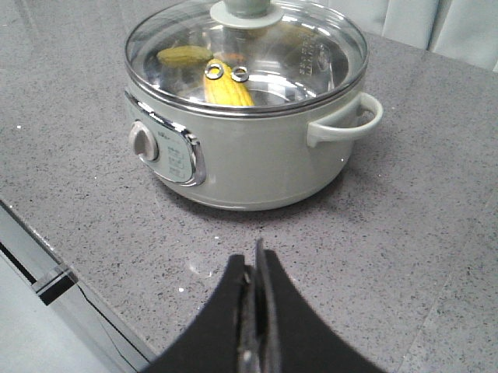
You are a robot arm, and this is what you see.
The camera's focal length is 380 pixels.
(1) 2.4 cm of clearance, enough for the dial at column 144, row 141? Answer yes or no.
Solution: No.
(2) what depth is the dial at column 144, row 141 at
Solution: ~0.352 m.
